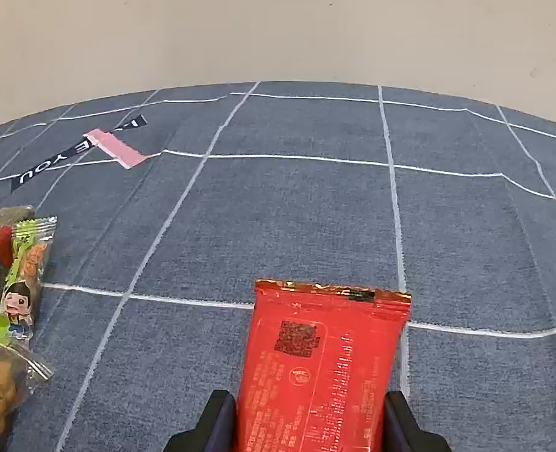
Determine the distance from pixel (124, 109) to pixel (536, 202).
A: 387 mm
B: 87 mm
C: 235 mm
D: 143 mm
A
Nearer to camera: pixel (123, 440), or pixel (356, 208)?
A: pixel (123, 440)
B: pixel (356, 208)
A
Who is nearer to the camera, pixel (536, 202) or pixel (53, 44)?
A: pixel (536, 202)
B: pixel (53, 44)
A
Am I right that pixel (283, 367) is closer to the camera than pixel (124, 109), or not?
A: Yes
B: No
A
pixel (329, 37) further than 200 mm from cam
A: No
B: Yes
B
